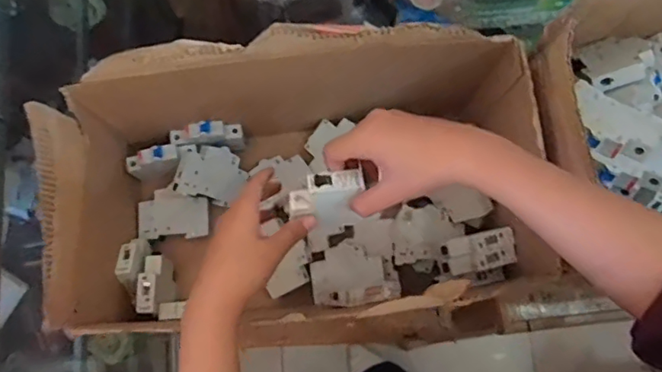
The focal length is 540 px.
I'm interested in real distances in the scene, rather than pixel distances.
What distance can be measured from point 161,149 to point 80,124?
0.104 m

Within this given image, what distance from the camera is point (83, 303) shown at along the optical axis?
0.491 metres

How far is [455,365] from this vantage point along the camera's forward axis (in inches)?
53.42

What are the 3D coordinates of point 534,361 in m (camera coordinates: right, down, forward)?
(0.513, 0.446, 1.388)

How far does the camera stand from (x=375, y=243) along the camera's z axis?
630 mm

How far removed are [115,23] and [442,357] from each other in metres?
1.073

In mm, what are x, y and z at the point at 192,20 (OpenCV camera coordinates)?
(-261, -310, 1008)

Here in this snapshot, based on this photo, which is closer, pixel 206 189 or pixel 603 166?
pixel 603 166

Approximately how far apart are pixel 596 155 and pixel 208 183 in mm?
403

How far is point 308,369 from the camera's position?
166.0cm

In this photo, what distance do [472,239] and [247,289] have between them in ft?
0.846

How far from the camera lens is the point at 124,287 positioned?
58.5 cm

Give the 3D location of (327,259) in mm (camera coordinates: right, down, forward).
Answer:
(-5, 86, 634)

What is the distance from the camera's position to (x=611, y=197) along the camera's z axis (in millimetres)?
376

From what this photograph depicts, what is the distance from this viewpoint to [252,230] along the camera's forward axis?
42.1 cm

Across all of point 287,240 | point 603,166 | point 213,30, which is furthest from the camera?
point 213,30

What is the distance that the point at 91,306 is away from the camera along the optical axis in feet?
1.648

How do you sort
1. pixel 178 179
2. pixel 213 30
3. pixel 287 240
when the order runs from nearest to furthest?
pixel 287 240 → pixel 178 179 → pixel 213 30

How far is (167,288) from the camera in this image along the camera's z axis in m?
0.615

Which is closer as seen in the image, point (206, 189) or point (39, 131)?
point (39, 131)

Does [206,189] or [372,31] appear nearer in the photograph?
[372,31]

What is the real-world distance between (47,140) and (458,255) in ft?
1.381

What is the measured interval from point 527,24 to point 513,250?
2.890 feet
